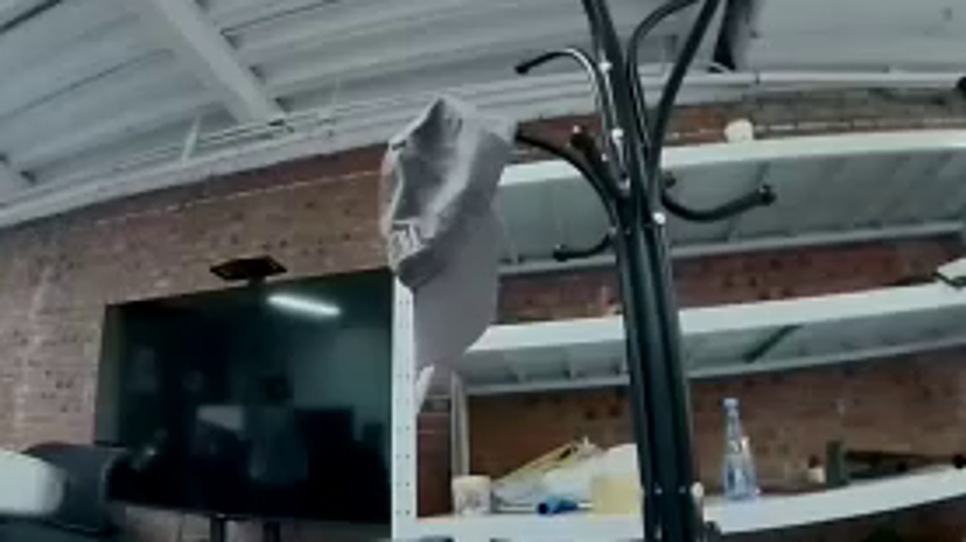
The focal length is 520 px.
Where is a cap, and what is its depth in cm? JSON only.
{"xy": [446, 194], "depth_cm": 47.6}
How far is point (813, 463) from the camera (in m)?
1.21
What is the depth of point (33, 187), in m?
2.78
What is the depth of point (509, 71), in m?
2.33
